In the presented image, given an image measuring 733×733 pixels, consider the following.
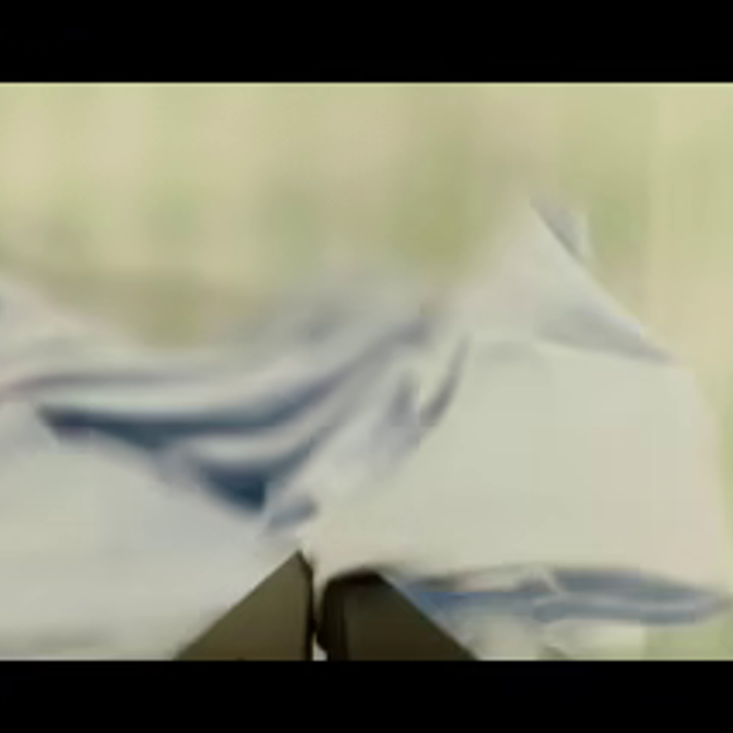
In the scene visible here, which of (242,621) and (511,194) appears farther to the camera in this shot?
(511,194)

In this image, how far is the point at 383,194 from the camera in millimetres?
376

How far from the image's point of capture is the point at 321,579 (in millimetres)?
174

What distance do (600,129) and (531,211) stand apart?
4.1 cm

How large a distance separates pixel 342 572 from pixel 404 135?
257mm

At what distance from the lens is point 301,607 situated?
151 millimetres

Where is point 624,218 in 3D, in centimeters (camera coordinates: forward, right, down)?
(34.1, 10.7, -6.1)

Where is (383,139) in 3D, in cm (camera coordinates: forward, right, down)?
(38.0, 0.8, -10.6)

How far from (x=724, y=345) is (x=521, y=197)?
0.342 ft

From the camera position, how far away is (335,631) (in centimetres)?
16.9

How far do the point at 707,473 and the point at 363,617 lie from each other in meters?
0.22

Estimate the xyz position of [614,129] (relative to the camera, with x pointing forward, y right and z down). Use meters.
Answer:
(0.338, 0.101, -0.097)

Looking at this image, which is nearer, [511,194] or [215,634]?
[215,634]

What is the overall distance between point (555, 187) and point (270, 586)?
250 mm

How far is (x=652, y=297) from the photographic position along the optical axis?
33.4cm

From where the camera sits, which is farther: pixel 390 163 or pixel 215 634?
pixel 390 163

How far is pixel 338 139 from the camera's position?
1.264 ft

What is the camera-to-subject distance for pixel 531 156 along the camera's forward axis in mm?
358

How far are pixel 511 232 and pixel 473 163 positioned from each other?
0.121 feet

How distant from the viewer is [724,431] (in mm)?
319

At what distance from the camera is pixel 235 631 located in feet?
0.45
